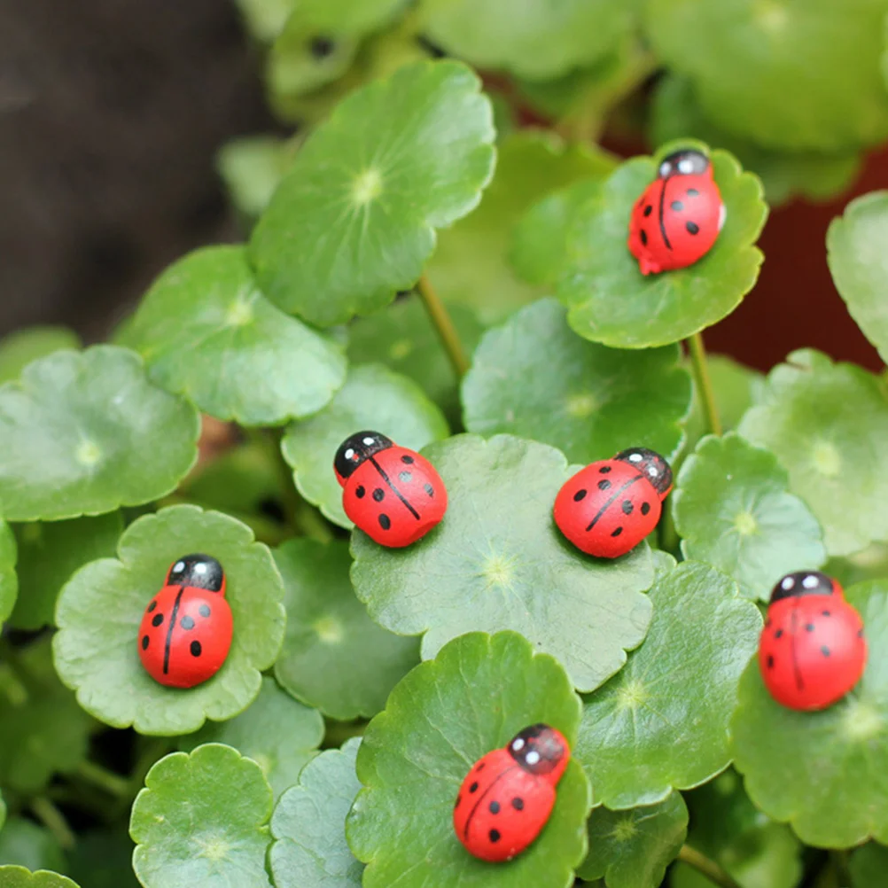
Query: Any idea how wide the green leaf at [506, 565] is? Round it.
Result: 3 cm
Query: the ladybug black head at [805, 585] or the green plant stem at [704, 383] nearer to camera
Result: the ladybug black head
